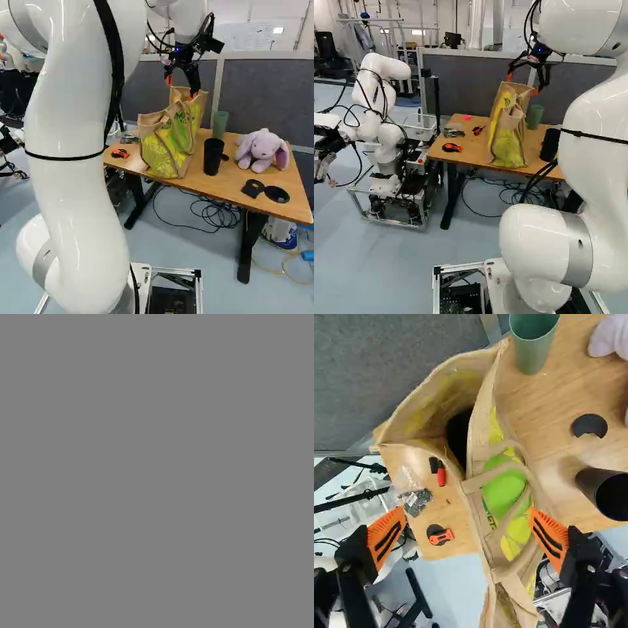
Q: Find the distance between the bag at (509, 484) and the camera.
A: 37.3 centimeters
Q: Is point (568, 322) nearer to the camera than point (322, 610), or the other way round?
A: Point (322, 610)
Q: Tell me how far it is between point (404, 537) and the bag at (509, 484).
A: 71.6 centimeters
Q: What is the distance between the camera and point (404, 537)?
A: 82.1 centimeters
